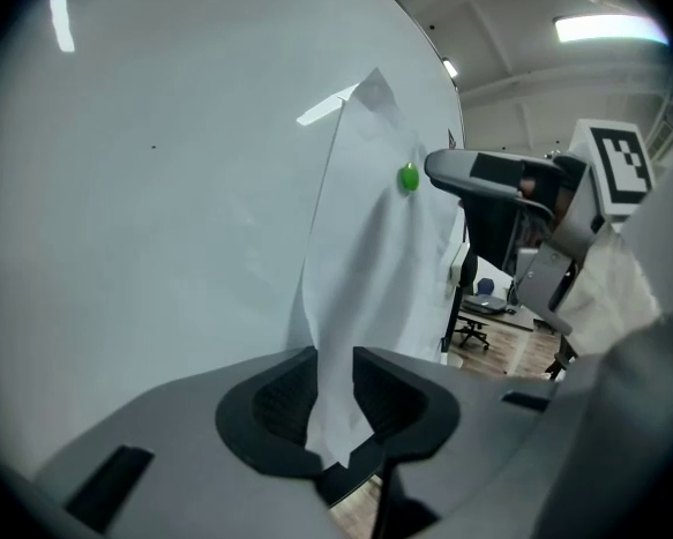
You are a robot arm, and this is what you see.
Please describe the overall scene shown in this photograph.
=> A gripper in the foreground faces a glossy white board, with a white sheet of paper hanging against it. A second gripper bearing a black-and-white square marker reaches in from the right, near a green round object on the sheet. An indoor space with ceiling lights, a desk and office seating is visible in the background.
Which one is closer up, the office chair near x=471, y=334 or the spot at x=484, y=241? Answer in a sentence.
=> When the office chair near x=471, y=334 and the spot at x=484, y=241 are compared by distance to the camera, the closer is the spot at x=484, y=241.
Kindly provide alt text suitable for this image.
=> Two grippers work at a glossy white surface in a brightly lit indoor space.
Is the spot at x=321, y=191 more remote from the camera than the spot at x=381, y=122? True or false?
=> false
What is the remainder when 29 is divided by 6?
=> The remainder is 5.
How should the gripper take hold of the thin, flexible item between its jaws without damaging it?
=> Pinch it gently, without creasing or tearing.
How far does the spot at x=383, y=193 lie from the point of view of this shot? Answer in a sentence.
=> The spot at x=383, y=193 has a depth from the camera of 14.2 cm.
